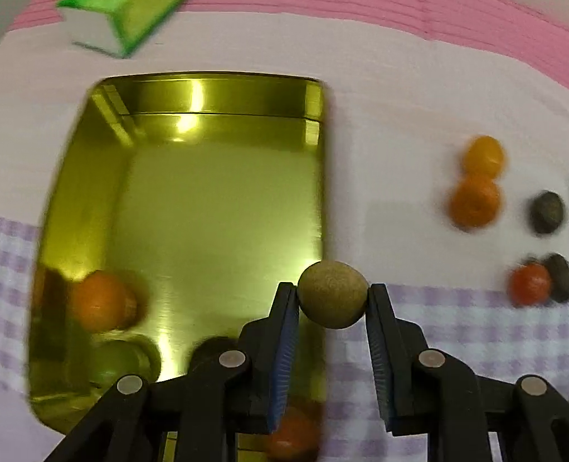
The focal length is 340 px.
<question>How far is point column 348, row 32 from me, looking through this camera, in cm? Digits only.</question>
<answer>28.2</answer>
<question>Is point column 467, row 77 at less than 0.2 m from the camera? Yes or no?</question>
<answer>no</answer>
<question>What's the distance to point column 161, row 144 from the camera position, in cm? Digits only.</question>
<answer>24.3</answer>
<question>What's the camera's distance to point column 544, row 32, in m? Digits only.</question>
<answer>0.299</answer>
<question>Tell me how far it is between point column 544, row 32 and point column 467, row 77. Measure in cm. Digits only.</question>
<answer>20.5</answer>
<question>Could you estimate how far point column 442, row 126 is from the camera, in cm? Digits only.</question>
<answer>25.2</answer>
